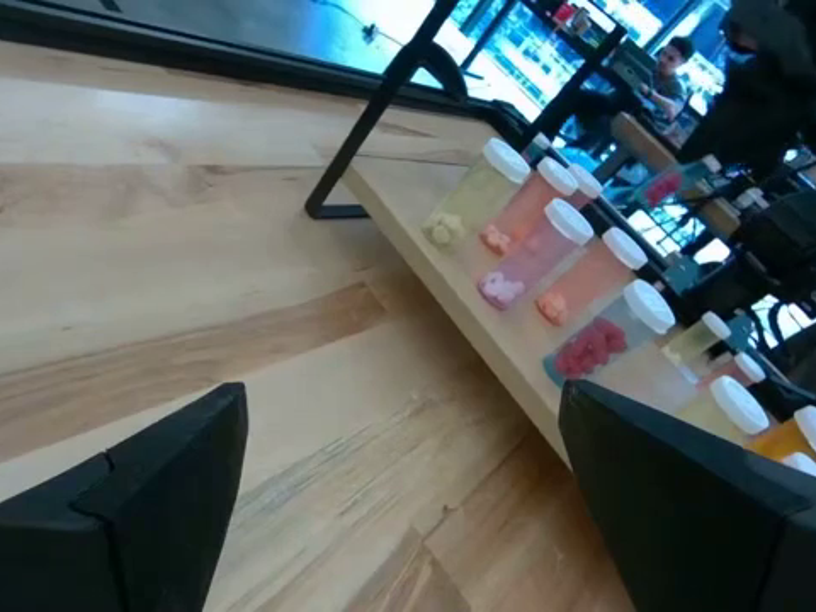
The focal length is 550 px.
**Question:** how far is the hand from the pink bottle at (561, 235) at the finger tips
I need it in cm. Answer in JSON.
**Answer:** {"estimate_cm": 19.3}

**Question:** How far ahead along the tool axis is the white cap at (645, 300) from the TCP? I need it in cm. Answer in JSON.
**Answer:** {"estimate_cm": 14.6}

**Question:** Does the white cap at (645, 300) lie on the left-hand or right-hand side of the gripper? Answer in JSON.
**Answer:** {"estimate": "right"}

